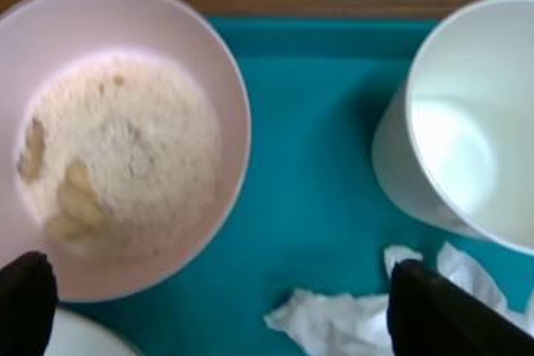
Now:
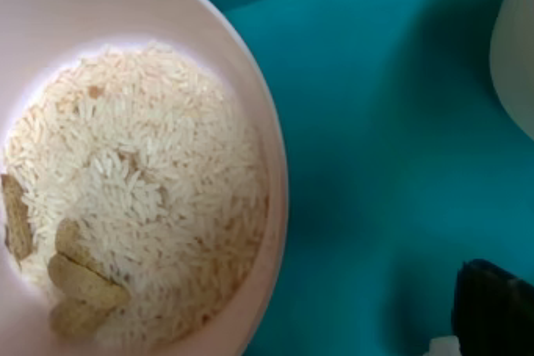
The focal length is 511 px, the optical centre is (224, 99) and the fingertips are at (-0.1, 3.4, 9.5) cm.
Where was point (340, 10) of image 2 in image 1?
[295, 81]
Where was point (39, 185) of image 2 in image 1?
[59, 133]
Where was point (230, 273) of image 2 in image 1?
[181, 225]
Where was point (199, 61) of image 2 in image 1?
[196, 84]
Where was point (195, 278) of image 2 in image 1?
[157, 222]
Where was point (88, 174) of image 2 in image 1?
[102, 135]
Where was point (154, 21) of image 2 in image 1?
[178, 49]
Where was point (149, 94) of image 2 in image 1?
[157, 94]
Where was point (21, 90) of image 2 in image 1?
[62, 65]
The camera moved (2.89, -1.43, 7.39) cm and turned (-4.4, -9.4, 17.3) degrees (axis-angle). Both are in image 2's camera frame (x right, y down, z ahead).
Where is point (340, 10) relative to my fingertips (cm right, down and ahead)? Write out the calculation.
Match in image 1: (295, 81)
Lens distortion: small
Corrected for the turn = (295, 81) rotated by (4.4, 9.4, -17.3) degrees = (368, 6)
Parallax in x = 368 − 340 = 28 px
Pixels from centre = 368 − 224 = 144 px
Depth = (focal length × move right − pixels from centre × move ahead) / parallax = (511 × 2.89 − 144 × 7.39) / 28 = (1476.79 − 1064.16) / 28 = 412.63 / 28 = 14.7 cm
Right of the camera = (x − centre x) × depth / focal length = (340 − 224) × 14.7 / 511 = 3.3 cm
Down from the camera = (y − centre y) × depth / focal length = (10 − 99) × 14.7 / 511 = -2.6 cm
From the fingertips = (right, down, depth) − fingertips = (3.3, -2.6, 14.7) − (-0.1, 3.4, 9.5) = (3.4, -6.0, 5.2) cm
Between the fingers? no
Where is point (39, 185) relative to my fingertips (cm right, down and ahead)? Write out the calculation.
Match in image 1: (59, 133)
Lens distortion: small
Corrected for the turn = (59, 133) rotated by (4.4, 9.4, -17.3) degrees = (158, 127)
Parallax in x = 158 − 39 = 119 px
Pixels from centre = 158 − 224 = -66 px
Depth = (focal length × move right − pixels from centre × move ahead) / parallax = (511 × 2.89 − (-66) × 7.39) / 119 = (1476.79 − (-487.74)) / 119 = 1964.53 / 119 = 16.5 cm
Right of the camera = (x − centre x) × depth / focal length = (39 − 224) × 16.5 / 511 = -6.0 cm
Down from the camera = (y − centre y) × depth / focal length = (185 − 99) × 16.5 / 511 = 2.8 cm
From the fingertips = (right, down, depth) − fingertips = (-6.0, 2.8, 16.5) − (-0.1, 3.4, 9.5) = (-5.9, -0.6, 7.0) cm
Between the fingers? no
